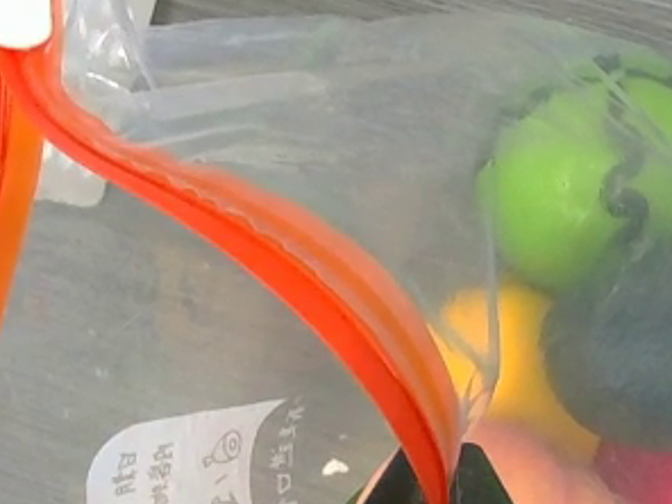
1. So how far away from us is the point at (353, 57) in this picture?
~36.8 centimetres
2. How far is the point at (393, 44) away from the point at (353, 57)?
~1.7 centimetres
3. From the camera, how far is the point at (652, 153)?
~32.9 centimetres
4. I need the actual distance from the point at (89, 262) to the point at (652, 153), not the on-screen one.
~23.1 centimetres
